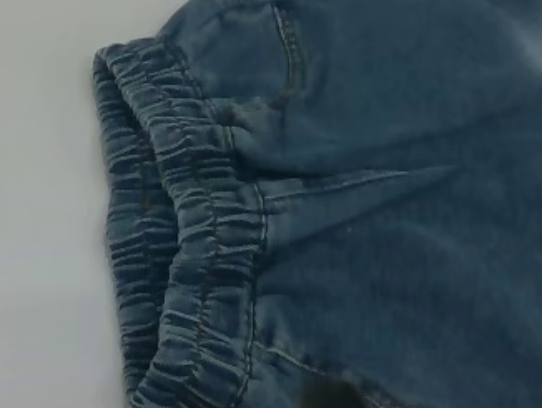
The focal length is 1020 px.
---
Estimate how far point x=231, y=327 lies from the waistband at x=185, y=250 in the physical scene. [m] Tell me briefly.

approx 0.045 m

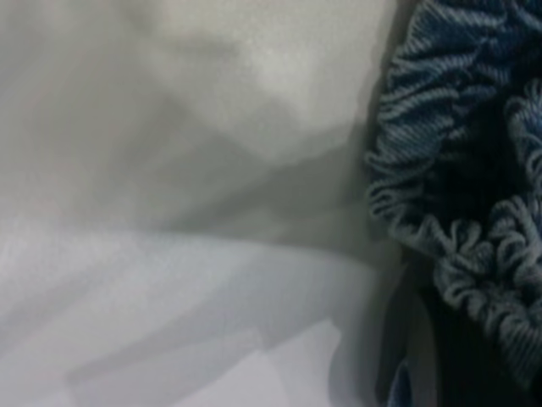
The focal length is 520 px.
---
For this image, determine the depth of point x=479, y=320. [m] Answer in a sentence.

I'd say 0.111 m.

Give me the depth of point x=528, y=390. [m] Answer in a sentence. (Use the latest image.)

Its depth is about 0.096 m.

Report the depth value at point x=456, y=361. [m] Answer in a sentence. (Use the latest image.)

I'd estimate 0.094 m.

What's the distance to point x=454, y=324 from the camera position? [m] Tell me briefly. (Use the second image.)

About 0.108 m.

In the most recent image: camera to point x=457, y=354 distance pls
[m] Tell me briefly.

Roughly 0.096 m from the viewpoint.

